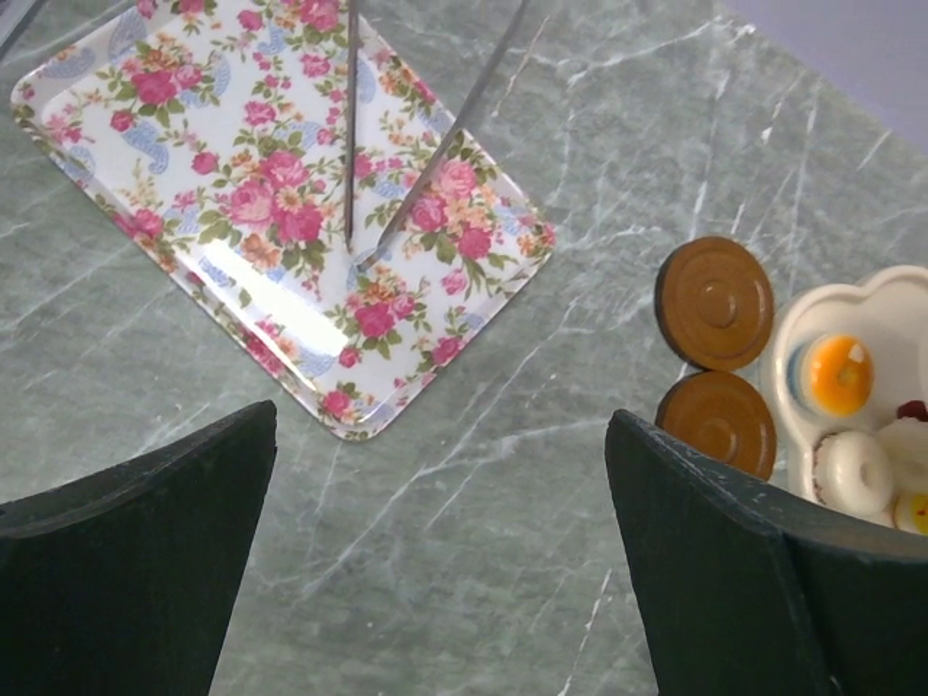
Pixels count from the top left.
Q: In the photo, does the brown saucer at column 714, row 412 need to be moved right or left to come in line with the stationary gripper?
A: Left
Q: Left or right: which way does the floral rectangular tray at column 192, row 115 travel to reach the brown saucer at column 714, row 412 in this shot?
A: Right
Q: Which way, up or down in the image, would the brown saucer at column 714, row 412 have to slide to end up at the floral rectangular tray at column 192, row 115?
A: Up
